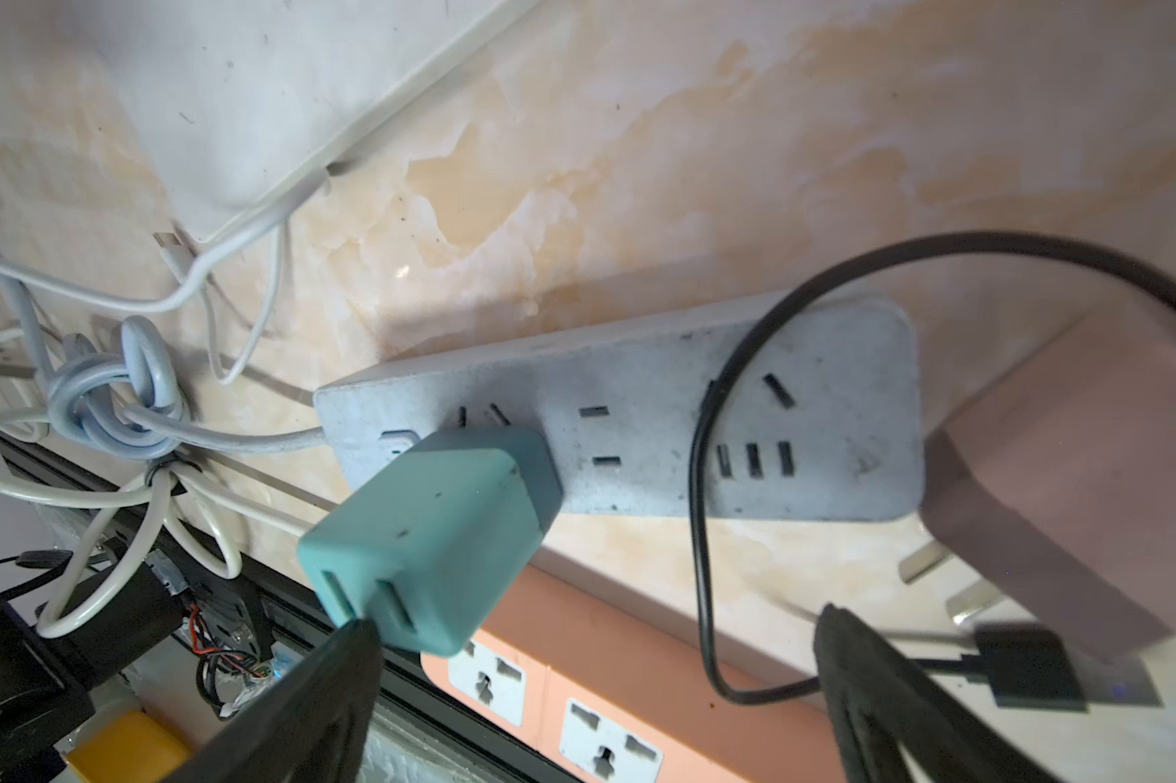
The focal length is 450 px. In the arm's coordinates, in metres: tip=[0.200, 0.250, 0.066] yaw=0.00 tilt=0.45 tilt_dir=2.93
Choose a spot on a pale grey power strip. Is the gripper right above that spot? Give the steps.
Pale grey power strip: at (817, 438)
Spot straight below the gripper: (677, 500)
Gap right in the picture ≈ 0.035 m
Gap up in the picture ≈ 0.040 m
Picture right, in the arm's axes = (cos(yaw), sin(yaw)) = (cos(0.00), sin(0.00)) = (1.000, 0.000)
Picture up, in the arm's axes = (-sin(yaw), cos(yaw)) = (0.000, 1.000)
Move = gap right * picture right + gap up * picture up = 0.035 * (1.000, 0.000) + 0.040 * (0.000, 1.000) = (0.035, 0.040) m
Target = tip + move = (0.200, 0.250) + (0.035, 0.040) = (0.235, 0.290) m
Length of the move = sqrt(0.035^2 + 0.040^2) = 0.053 m
Lined up (within 0.02 m)? 0.053 >= 0.02, so no
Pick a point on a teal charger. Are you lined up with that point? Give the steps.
Teal charger: at (420, 549)
Spot straight below the gripper: (677, 500)
Gap right in the picture ≈ -0.030 m
Gap up in the picture ≈ 0.025 m, after correcting for the viewing angle (in raw pixels, the point is below the landing spot)
Picture right, in the arm's axes = (cos(yaw), sin(yaw)) = (cos(0.00), sin(0.00)) = (1.000, 0.000)
Picture up, in the arm's axes = (-sin(yaw), cos(yaw)) = (0.000, 1.000)
Move = gap right * picture right + gap up * picture up = -0.030 * (1.000, 0.000) + 0.025 * (0.000, 1.000) = (-0.030, 0.025) m
Target = tip + move = (0.200, 0.250) + (-0.030, 0.025) = (0.170, 0.275) m
Length of the move = sqrt((-0.030)^2 + 0.025^2) = 0.039 m
Lined up (within 0.02 m)? 0.039 >= 0.02, so no
